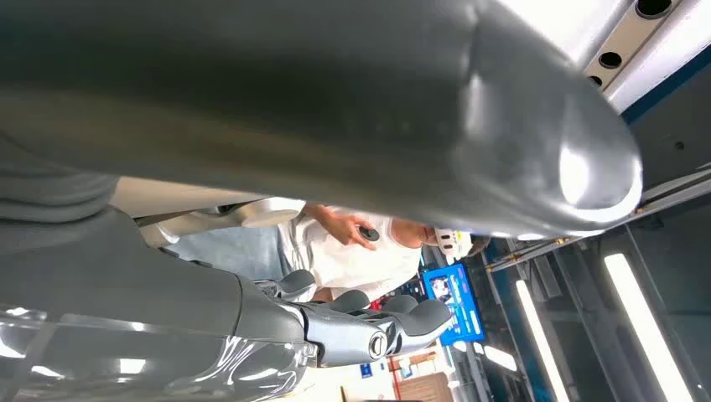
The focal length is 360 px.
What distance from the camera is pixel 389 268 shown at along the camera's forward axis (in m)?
1.198

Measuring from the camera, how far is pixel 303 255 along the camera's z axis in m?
1.169

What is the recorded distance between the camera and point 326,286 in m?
1.193
